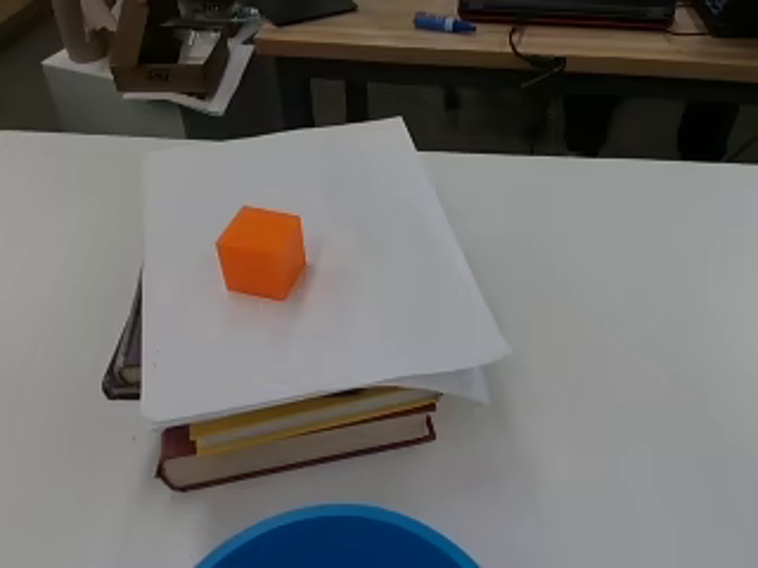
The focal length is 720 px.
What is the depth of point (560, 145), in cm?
207.1
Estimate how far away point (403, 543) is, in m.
0.351
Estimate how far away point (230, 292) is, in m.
0.465
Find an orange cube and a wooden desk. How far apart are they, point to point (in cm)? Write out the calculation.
Orange cube: at (261, 252), depth ≈ 43.5 cm
Wooden desk: at (498, 41), depth ≈ 121.1 cm
Offset across the image ≈ 47.1 cm
Depth offset = 121.1 − 43.5 = 77.6 cm
Straight-line distance = √(offset across the image² + depth offset²) = √(47.1² + 77.6²) = 90.8 cm
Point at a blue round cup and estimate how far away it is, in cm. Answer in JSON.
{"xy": [335, 538], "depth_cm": 36.1}
